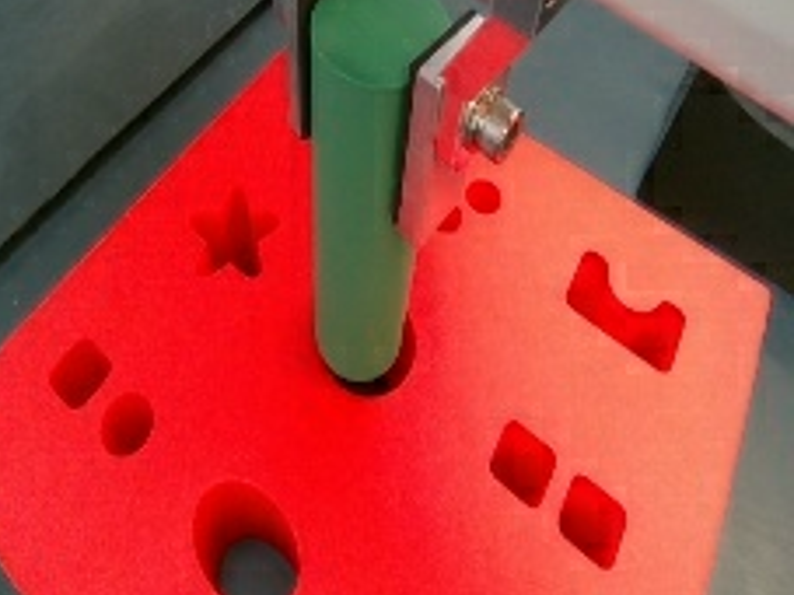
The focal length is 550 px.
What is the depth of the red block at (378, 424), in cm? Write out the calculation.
True span ~ 25.2 cm
Edge pixels: (8, 340), (724, 504)
Span in the image = sqrt((724 - 8)**2 + (504 - 340)**2) = 735 px
Distance from the camera = focal length * true span / span in the image = 550 * 25.2 / 735 = 18.9 cm
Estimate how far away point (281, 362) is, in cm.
19.9
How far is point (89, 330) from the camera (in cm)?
20.3
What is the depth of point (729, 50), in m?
0.061
